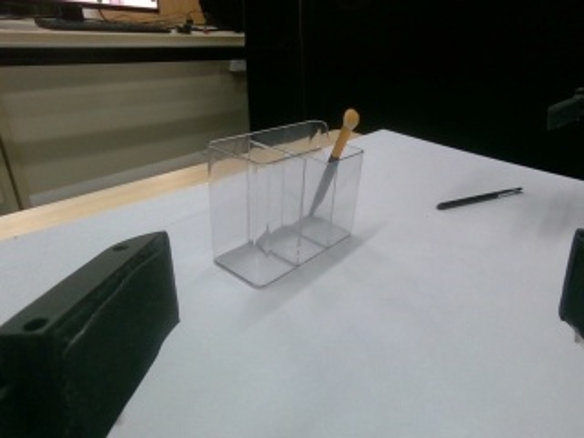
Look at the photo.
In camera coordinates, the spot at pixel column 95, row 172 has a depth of 152 centimetres.
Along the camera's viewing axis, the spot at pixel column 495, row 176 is 56 centimetres out.
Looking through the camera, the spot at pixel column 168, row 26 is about 168 centimetres away.
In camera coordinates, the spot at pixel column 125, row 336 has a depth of 7 centimetres.
